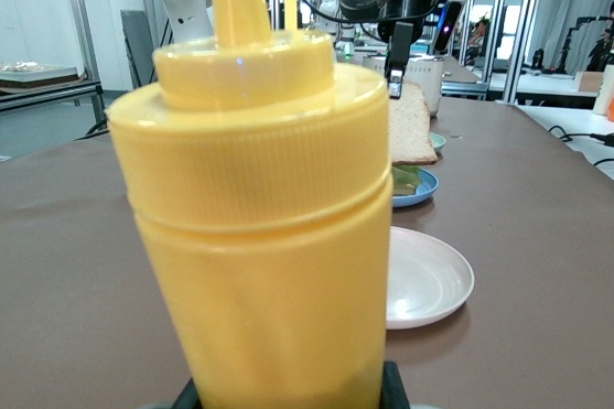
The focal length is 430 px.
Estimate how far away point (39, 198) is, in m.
0.67
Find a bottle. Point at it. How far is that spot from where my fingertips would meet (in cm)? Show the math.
Where the fingertips would meet: pixel (302, 383), depth ≈ 16.4 cm
Bottle: pixel (267, 248), depth ≈ 7.4 cm
Forward = object depth - fingertip depth = 7.4 - 16.4 = -9.0 cm
Right of the fingertips ≈ 0.0 cm
Down from the fingertips ≈ -5.6 cm
Distance = √(forward² + right² + down²) = √((-9.0)² + 0.0² + (-5.6)²) = 10.6 cm
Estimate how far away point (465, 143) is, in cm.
103.8
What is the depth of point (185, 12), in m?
0.84
